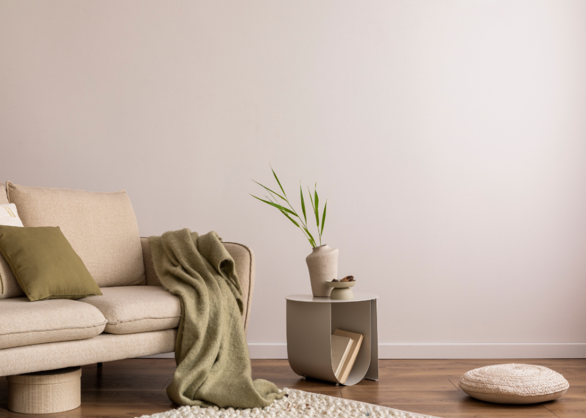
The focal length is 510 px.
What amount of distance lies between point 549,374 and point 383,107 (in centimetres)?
164

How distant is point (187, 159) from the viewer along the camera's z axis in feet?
9.70

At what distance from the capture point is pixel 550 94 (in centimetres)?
296

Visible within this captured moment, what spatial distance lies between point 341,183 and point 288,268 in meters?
0.58

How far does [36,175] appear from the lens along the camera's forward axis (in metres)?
2.92

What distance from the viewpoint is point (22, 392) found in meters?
1.85

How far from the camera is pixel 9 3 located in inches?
115

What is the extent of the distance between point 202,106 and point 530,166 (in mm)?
1931

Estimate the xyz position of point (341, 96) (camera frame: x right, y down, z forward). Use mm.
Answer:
(282, -658, 2979)

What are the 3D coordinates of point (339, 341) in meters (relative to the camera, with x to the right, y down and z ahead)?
(0.22, 0.62, 2.39)

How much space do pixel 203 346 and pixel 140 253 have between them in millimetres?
736

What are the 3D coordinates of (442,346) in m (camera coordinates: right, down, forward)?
(0.85, 0.78, 2.90)

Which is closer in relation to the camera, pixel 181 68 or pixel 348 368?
pixel 348 368

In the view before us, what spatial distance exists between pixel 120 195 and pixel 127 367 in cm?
90

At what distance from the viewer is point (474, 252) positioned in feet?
9.66

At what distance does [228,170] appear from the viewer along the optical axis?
2.96 metres

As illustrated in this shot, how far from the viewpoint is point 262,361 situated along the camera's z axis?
9.33ft

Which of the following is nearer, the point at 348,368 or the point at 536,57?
the point at 348,368

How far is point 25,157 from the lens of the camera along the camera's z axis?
2918 mm

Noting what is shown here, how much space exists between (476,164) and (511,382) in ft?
4.47
